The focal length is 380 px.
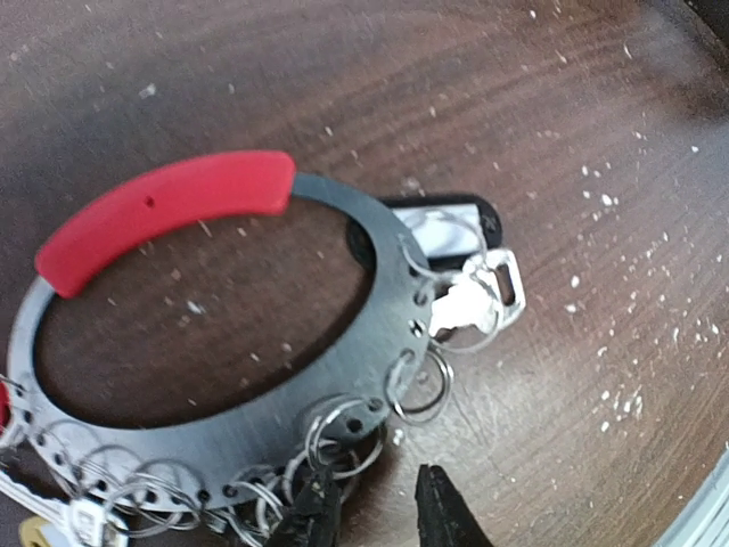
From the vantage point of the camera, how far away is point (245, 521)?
0.09 metres

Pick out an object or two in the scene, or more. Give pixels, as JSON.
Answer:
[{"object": "keyring", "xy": [387, 308]}]

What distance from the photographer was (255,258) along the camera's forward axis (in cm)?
10.1

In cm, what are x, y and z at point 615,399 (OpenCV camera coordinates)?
(9.7, 4.6, 13.0)

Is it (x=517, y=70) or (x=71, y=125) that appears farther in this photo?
(x=517, y=70)

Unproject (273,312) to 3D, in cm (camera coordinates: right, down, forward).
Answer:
(-2.8, 0.8, 10.2)

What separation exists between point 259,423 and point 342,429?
0.074ft

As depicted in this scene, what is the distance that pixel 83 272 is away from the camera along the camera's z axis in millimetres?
86

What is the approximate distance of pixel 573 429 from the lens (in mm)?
124

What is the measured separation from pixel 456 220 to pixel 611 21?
0.17 metres

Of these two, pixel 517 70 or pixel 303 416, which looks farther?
pixel 517 70

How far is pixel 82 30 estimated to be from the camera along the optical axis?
0.09 metres

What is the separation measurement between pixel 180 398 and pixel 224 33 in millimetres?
115

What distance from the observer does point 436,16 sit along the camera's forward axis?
0.397 ft

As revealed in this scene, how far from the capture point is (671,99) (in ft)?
0.52

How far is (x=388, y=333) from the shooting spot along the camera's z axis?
0.341ft

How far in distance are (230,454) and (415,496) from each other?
53 millimetres
